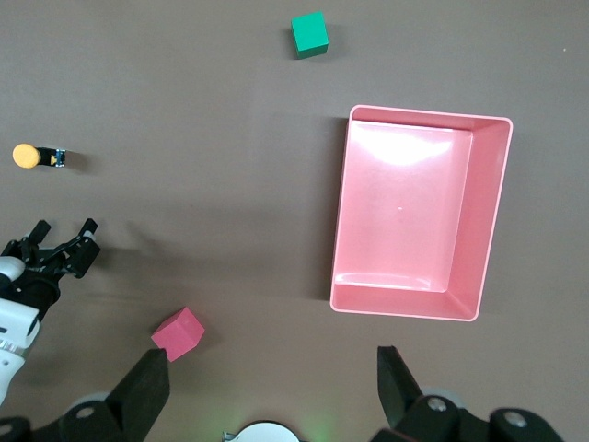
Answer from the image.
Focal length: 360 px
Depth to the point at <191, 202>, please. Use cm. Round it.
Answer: That's 65 centimetres.
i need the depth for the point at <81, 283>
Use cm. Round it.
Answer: About 68 centimetres from the camera.
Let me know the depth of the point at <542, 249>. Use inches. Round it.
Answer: It's roughly 26 inches from the lens.
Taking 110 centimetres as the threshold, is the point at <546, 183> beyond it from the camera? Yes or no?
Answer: No.
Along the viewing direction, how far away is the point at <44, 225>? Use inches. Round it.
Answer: Roughly 23 inches.
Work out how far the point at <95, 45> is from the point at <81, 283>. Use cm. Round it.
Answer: About 43 centimetres.
